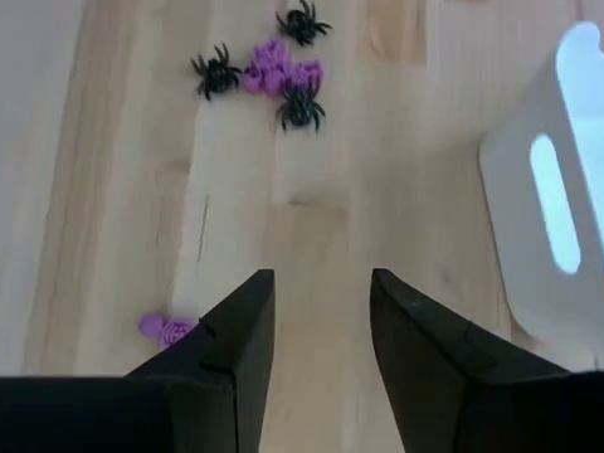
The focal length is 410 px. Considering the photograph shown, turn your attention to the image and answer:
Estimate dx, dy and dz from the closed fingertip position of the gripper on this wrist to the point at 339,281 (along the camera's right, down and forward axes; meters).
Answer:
(0.012, 0.011, 0.106)

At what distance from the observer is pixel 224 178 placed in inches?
8.84

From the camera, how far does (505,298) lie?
219mm

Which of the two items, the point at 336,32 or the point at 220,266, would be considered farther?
the point at 336,32

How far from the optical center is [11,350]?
0.652 feet

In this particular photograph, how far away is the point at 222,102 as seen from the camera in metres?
0.234

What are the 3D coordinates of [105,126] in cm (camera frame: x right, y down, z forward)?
(-11.1, -5.6, 22.7)

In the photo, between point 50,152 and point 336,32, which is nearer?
point 50,152

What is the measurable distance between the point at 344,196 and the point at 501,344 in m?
0.162

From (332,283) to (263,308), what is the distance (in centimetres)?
13.7

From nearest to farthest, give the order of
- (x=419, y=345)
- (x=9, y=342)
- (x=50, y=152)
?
(x=419, y=345), (x=9, y=342), (x=50, y=152)

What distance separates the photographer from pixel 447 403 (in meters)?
0.067

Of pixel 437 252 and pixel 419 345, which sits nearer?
pixel 419 345

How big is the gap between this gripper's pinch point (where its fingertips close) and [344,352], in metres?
0.110

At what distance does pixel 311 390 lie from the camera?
0.204 metres

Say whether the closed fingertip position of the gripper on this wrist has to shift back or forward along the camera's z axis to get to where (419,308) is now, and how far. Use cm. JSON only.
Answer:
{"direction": "back", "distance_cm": 2.7}

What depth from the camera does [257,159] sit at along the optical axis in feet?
0.747

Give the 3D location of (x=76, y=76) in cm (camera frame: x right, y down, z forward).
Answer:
(-13.1, -8.7, 23.2)

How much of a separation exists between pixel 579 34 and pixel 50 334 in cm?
27.3

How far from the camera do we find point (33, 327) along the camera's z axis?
0.202m

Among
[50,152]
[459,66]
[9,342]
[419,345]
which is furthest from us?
[459,66]

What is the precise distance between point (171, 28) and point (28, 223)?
0.139 metres

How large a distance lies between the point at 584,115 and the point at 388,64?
0.115m

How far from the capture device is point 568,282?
0.539 feet

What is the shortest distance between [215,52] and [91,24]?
0.078m

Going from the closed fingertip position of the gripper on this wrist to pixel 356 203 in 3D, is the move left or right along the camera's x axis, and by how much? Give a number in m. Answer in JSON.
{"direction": "right", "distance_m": 0.022}

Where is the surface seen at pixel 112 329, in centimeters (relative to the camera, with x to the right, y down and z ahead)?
(-9.6, 5.2, 20.4)
